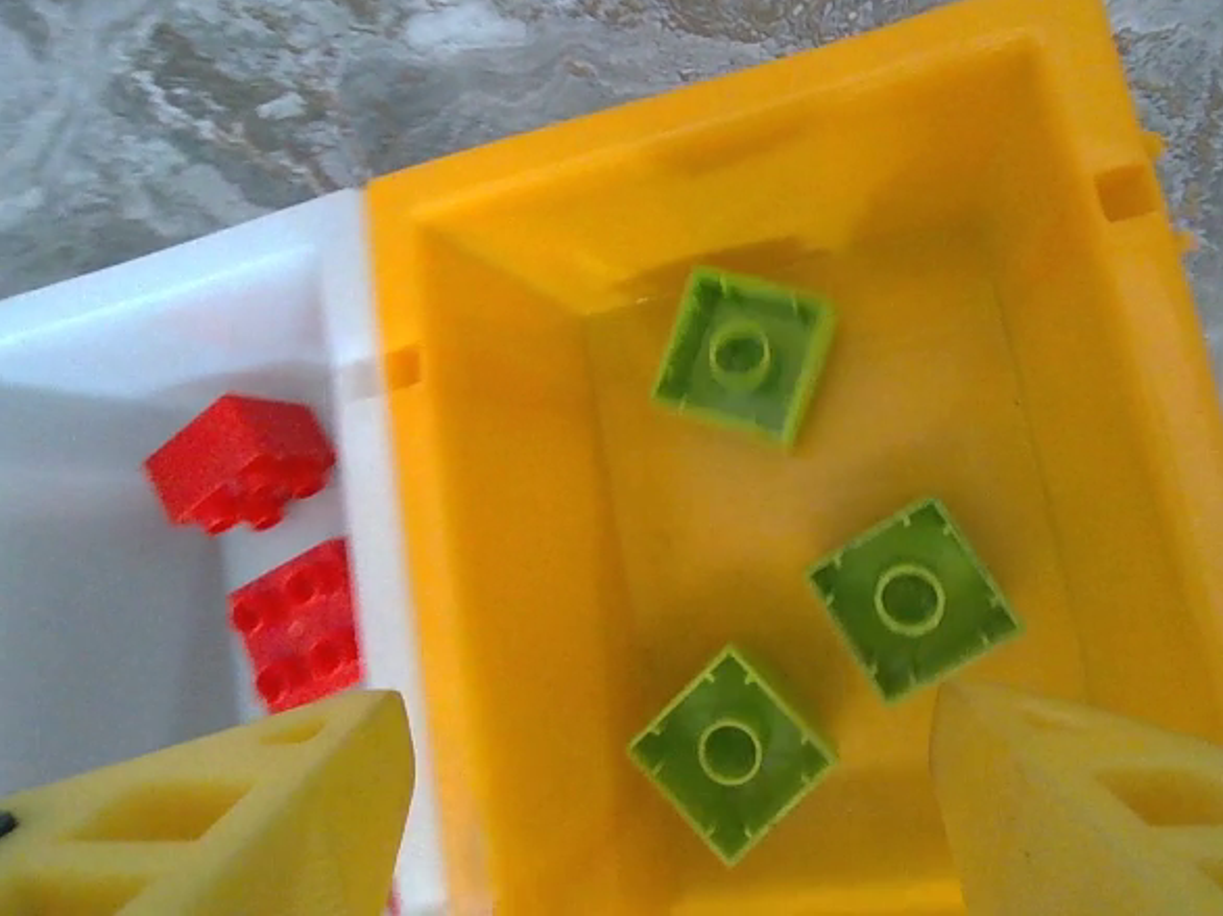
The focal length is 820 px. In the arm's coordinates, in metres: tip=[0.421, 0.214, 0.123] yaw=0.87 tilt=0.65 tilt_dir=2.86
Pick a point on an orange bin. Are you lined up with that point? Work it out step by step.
Orange bin: pixel (493, 541)
Spot straight below the gripper: (797, 626)
Error right in the image ≈ -0.042 m
Error up in the image ≈ 0.021 m
Image right, in the arm's axes = (cos(yaw), sin(yaw)) = (cos(0.87), sin(0.87)) = (0.645, 0.764)
Image up, in the arm's axes = (-sin(yaw), cos(yaw)) = (-0.764, 0.645)
Move = error right × image right + error up × image up = -0.042 × (0.645, 0.764) + 0.021 × (-0.764, 0.645) = (-0.043, -0.019) m
Target = tip + move = (0.421, 0.214) + (-0.043, -0.019) = (0.378, 0.195) m
Distance to move = √((-0.043)² + (-0.019)²) = 0.047 m
Lined up (within 0.02 m)? 0.047 ≥ 0.02, so no
